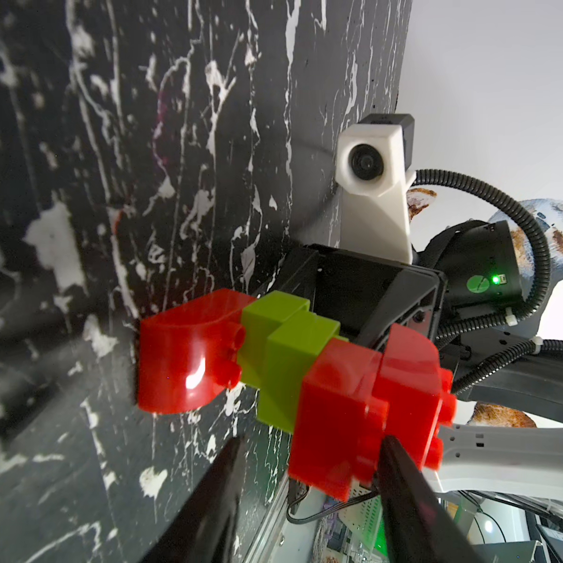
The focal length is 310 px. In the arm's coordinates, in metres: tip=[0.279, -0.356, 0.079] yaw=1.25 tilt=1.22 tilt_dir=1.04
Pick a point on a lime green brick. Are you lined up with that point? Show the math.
Lime green brick: pixel (267, 313)
Going straight down, the gripper lands at: (314, 453)
Error right in the image ≈ 0.035 m, ignoring height (the point only appears left of the landing spot because of the viewpoint)
Error up in the image ≈ 0.013 m
Image right, in the arm's axes = (cos(yaw), sin(yaw)) = (cos(1.25), sin(1.25)) = (0.315, 0.949)
Image up, in the arm's axes = (-sin(yaw), cos(yaw)) = (-0.949, 0.315)
Move = error right · image right + error up · image up = 0.035 · (0.315, 0.949) + 0.013 · (-0.949, 0.315) = (-0.001, 0.037) m
Target = tip + move = (0.279, -0.356) + (-0.001, 0.037) = (0.278, -0.319) m
Distance to move = √((-0.001)² + 0.037²) = 0.037 m
Lined up (within 0.02 m)? 0.037 ≥ 0.02, so no
